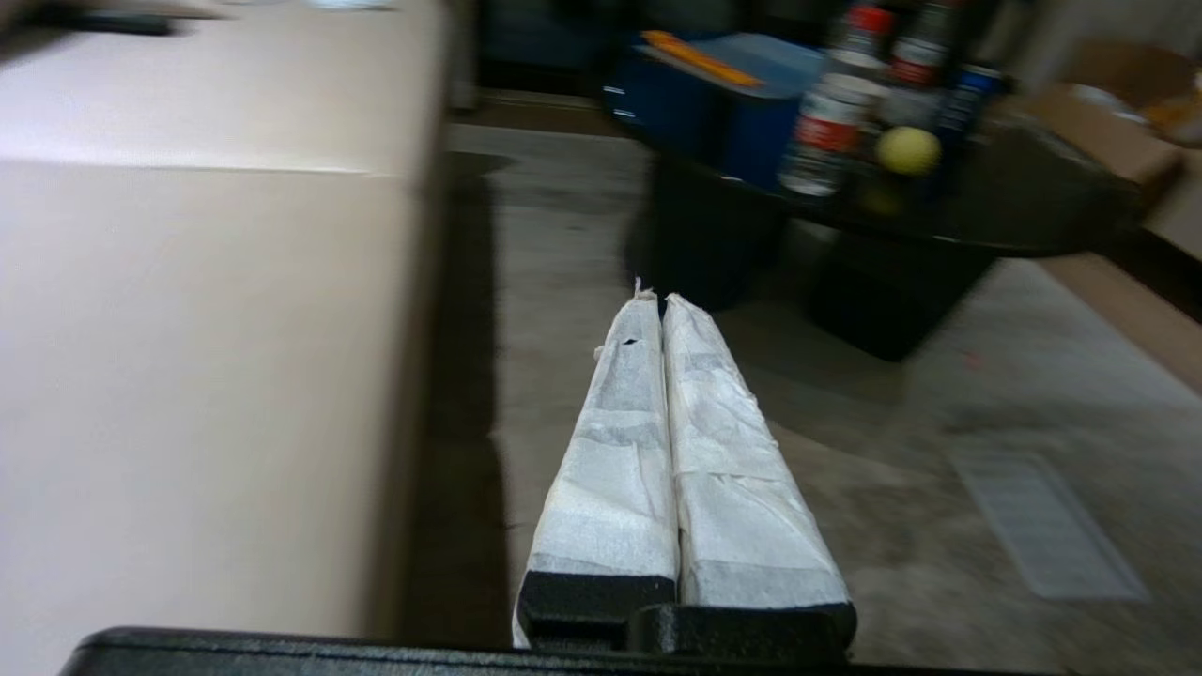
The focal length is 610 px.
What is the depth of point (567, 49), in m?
2.07
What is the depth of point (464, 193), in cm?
154.3
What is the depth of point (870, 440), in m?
1.08
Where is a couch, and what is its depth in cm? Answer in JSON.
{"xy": [223, 165], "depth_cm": 64.5}
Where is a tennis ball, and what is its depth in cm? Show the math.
Position in the image: (907, 146)
Edge pixels: (878, 143), (938, 158)
Span in the image = √((938 − 878)² + (158 − 143)²) = 62 px
Physical span ≈ 8.3 cm
Distance = focal length × physical span / span in the image = 610 × 8.3 / 62 = 81.7 cm
